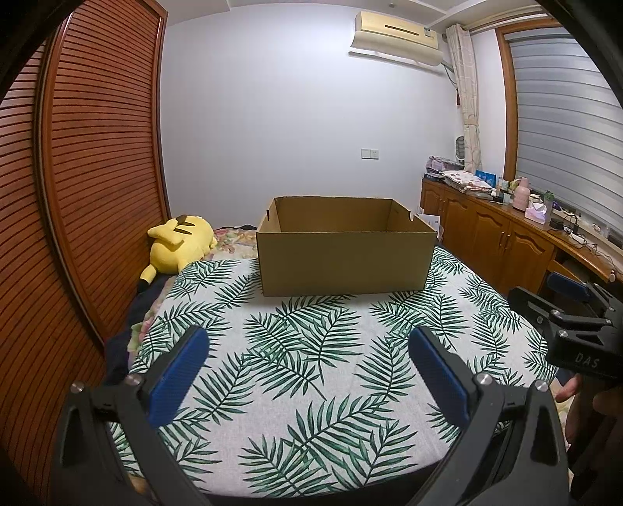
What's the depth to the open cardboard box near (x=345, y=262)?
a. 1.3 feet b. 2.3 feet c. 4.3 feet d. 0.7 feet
a. 1.3 feet
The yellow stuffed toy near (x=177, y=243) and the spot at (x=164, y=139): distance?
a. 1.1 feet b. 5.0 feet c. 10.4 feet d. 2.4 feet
b. 5.0 feet
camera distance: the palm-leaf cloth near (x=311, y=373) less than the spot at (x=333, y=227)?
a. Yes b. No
a. Yes
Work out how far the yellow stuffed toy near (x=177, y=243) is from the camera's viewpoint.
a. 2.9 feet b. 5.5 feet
a. 2.9 feet
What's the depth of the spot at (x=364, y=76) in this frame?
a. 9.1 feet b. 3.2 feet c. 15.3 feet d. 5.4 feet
d. 5.4 feet
